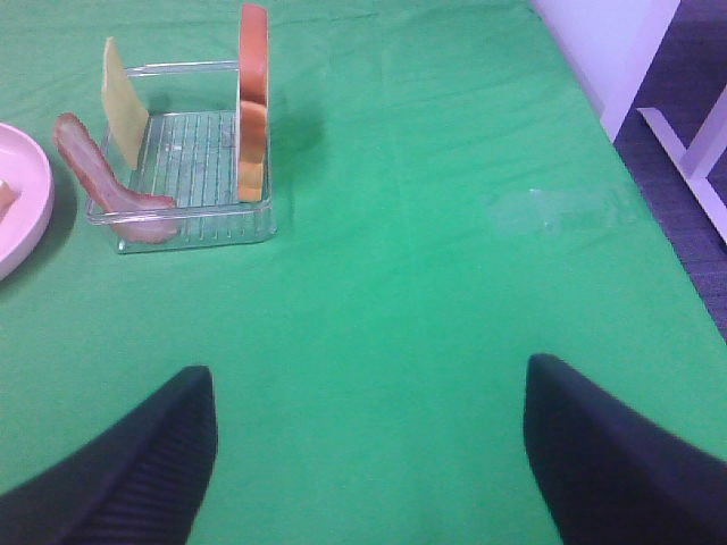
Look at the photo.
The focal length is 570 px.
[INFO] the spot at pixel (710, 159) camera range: 1450 mm
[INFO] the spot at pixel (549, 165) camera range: 508 mm
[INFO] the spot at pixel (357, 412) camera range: 360 mm
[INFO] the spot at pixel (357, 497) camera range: 329 mm
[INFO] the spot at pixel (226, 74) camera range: 589 mm
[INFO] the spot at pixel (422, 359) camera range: 385 mm
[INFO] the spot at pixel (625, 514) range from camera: 81 mm
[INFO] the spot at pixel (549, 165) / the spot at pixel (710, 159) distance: 1191 mm
